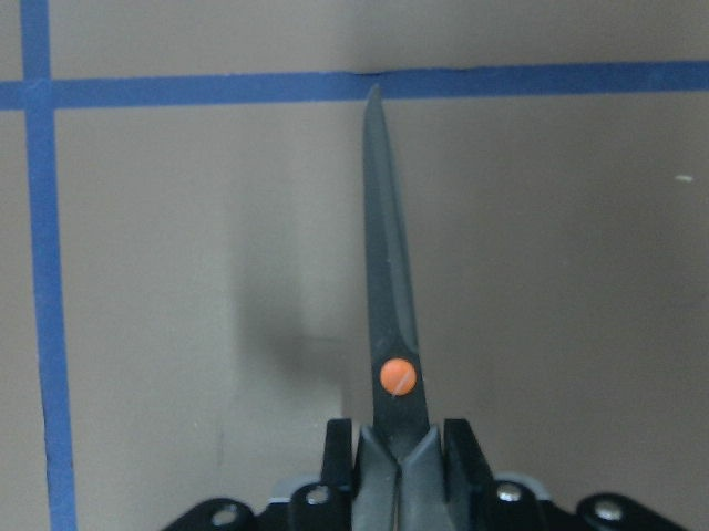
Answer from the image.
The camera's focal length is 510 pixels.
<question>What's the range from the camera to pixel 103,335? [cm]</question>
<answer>18.3</answer>
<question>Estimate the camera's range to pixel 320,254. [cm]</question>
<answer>17.8</answer>
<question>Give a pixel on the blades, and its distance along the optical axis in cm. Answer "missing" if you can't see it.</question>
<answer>384,242, 16.3 centimetres</answer>
